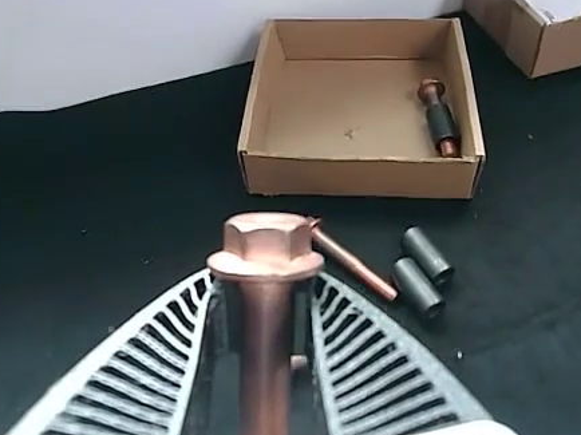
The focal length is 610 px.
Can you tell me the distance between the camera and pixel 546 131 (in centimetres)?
44.4

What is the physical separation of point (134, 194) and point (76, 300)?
8.3 cm

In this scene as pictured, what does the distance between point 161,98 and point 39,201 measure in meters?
0.12

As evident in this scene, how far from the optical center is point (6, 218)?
1.312 ft

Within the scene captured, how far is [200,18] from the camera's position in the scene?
45.8cm

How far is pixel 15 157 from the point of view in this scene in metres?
0.44

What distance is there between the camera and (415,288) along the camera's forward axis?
345 millimetres

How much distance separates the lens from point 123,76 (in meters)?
0.47

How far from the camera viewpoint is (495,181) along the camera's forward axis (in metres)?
0.41

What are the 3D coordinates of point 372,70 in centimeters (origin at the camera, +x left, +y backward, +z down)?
(-6.8, -49.1, -12.1)

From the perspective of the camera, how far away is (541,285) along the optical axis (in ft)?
1.19

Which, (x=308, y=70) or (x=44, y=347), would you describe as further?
(x=308, y=70)

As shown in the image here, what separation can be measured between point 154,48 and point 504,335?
32.2 centimetres

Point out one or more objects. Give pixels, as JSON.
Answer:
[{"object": "bolt", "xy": [264, 370]}]

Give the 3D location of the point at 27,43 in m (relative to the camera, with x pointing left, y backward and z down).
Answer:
(0.185, -0.428, -0.123)

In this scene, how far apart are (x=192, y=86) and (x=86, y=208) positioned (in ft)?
0.46
